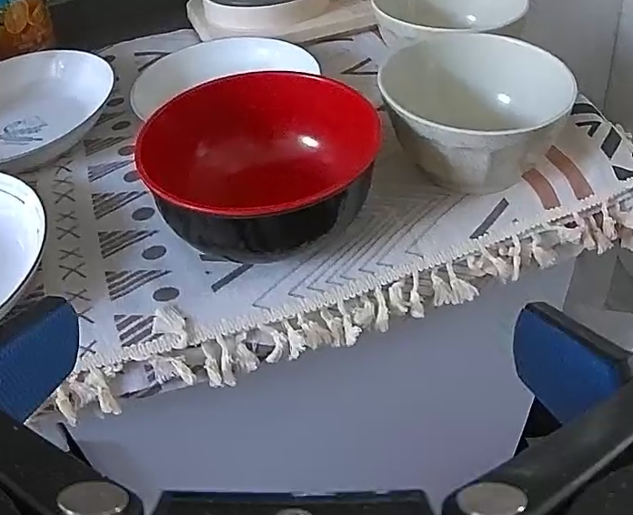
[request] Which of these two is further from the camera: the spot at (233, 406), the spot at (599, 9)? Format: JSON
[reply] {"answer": "spot at (599, 9)"}
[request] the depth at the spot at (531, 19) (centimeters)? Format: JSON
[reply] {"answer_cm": 107.5}
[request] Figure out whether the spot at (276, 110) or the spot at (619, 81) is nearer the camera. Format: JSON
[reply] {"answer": "spot at (276, 110)"}
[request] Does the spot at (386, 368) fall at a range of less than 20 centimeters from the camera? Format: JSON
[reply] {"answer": false}
